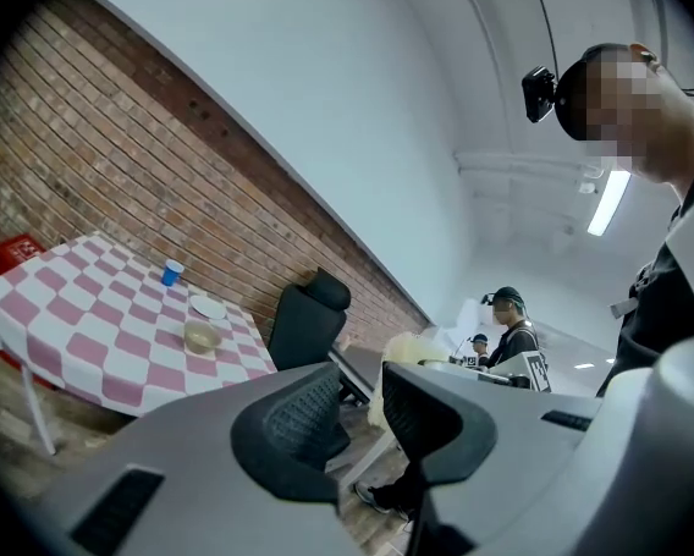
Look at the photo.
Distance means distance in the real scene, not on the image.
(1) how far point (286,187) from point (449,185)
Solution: About 1535 mm apart.
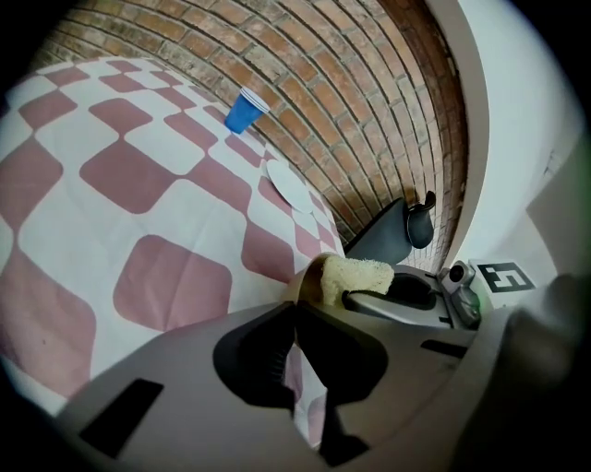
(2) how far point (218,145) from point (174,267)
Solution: About 208 mm apart.
